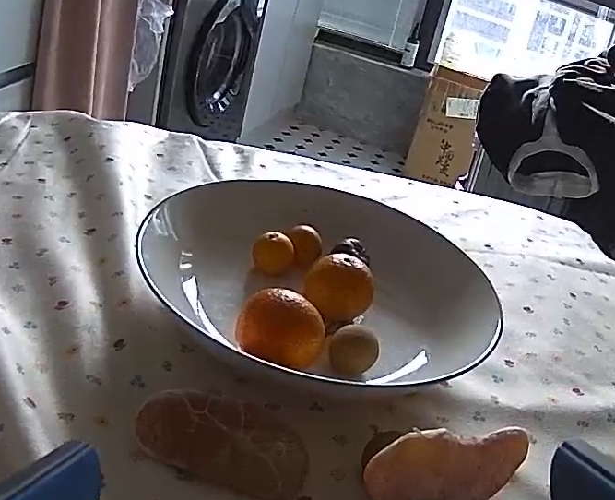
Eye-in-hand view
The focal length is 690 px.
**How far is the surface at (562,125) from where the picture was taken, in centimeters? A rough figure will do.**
125 cm

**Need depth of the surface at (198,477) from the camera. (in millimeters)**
276 mm

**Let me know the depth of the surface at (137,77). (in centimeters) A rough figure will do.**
161 cm

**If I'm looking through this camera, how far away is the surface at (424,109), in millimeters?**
2564 mm

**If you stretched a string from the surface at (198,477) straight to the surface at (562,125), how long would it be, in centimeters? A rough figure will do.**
116 cm

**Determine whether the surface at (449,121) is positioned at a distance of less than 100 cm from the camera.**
no

